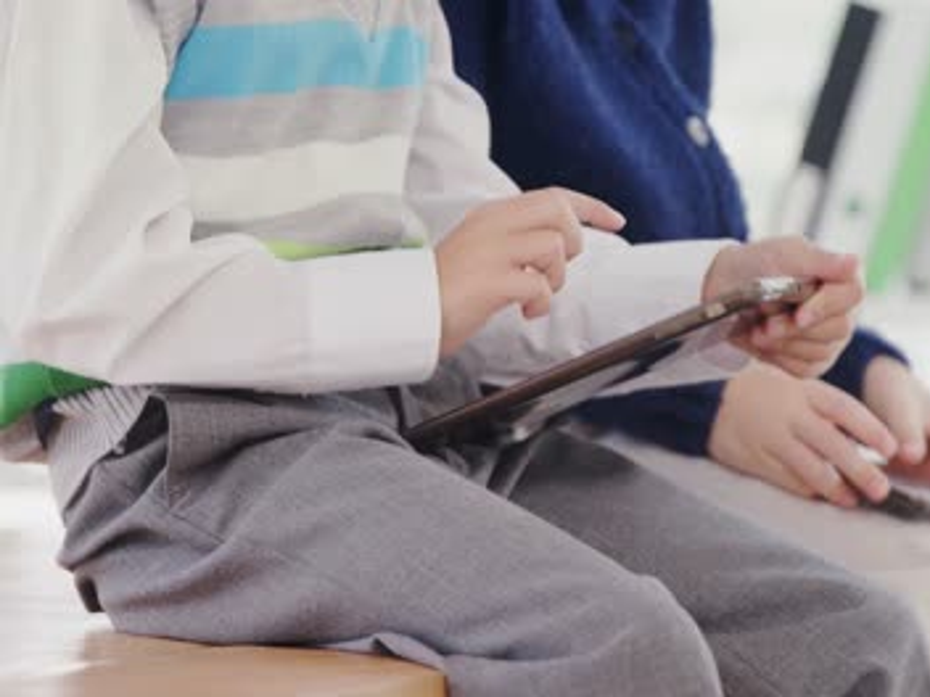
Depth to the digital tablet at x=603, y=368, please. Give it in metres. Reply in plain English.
Approximately 1.75 m.
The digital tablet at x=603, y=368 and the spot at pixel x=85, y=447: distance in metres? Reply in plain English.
My estimate is 0.27 m.
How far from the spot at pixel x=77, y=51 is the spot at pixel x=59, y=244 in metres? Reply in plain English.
I get 0.11 m.
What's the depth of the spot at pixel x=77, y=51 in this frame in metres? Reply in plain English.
Roughly 1.67 m from the viewpoint.
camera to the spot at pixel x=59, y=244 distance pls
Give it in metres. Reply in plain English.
Estimated at 1.63 m.
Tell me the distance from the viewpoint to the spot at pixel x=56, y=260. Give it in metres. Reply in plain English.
Its depth is about 1.63 m.
